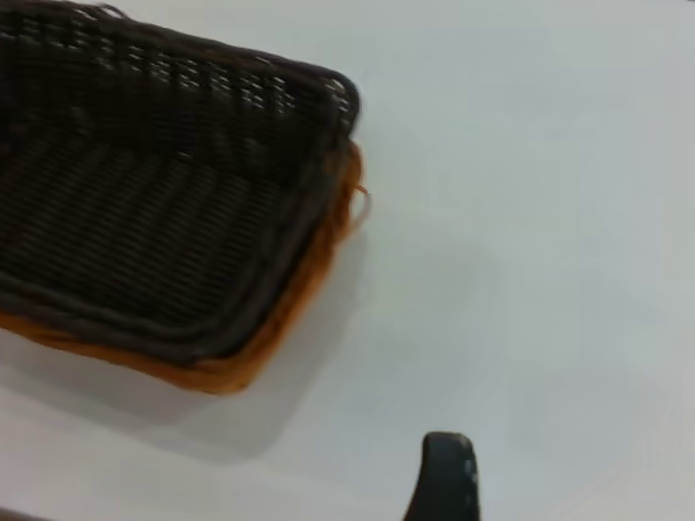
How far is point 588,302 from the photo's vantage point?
55.7 centimetres

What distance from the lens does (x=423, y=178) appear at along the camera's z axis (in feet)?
2.03

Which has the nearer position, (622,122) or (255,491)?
(255,491)

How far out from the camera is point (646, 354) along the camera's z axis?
0.54 meters

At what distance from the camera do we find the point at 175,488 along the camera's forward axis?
488mm

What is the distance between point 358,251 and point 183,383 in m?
0.17

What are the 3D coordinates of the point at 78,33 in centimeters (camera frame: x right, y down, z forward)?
(-17.8, -15.1, 54.7)

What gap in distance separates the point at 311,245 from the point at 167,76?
0.539 ft

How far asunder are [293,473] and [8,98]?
349 millimetres

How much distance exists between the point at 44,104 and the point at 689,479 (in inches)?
20.04

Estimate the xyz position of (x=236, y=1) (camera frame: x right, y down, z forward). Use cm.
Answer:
(-9.9, -23.1, 73.0)

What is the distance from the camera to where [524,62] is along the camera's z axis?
0.69 m

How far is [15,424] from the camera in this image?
51.2 centimetres

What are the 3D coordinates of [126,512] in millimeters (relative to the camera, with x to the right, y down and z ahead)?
(-130, 149, 481)

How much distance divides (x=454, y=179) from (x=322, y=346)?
17.4cm

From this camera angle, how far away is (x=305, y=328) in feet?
1.80

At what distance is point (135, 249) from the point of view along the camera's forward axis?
55.1 cm

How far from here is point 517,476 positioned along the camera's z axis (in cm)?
49.0

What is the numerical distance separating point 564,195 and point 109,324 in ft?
1.17
